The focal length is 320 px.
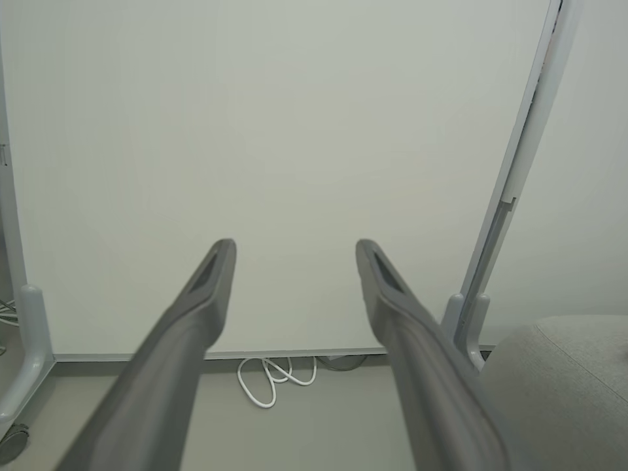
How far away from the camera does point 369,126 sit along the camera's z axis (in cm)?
62.4

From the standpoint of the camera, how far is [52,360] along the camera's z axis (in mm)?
657

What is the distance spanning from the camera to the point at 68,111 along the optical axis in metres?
0.509

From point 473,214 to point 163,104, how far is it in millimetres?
691

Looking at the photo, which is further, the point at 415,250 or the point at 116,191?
the point at 415,250

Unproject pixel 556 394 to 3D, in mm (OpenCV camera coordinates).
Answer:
(357, 235, 470)

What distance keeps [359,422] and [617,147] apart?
0.889 m

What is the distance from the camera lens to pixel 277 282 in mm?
710

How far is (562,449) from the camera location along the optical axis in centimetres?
44.3

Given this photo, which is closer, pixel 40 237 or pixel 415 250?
pixel 40 237

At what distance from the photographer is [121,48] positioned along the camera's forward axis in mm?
492

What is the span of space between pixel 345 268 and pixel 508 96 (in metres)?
0.501

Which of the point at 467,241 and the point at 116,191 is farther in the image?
the point at 467,241

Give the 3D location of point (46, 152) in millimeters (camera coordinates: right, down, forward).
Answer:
(-459, -143, 524)

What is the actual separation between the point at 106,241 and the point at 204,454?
44.5 cm

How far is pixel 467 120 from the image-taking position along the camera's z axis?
0.659 meters

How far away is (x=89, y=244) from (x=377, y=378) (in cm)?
74.3

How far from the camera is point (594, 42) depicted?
0.640 metres

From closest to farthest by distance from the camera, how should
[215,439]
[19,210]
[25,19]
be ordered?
[25,19]
[19,210]
[215,439]

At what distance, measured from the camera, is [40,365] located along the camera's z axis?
62.8 centimetres

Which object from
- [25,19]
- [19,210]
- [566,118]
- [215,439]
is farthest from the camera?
[566,118]

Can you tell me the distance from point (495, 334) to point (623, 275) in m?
0.424

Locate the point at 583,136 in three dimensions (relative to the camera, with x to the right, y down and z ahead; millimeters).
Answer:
(621, -228, 722)
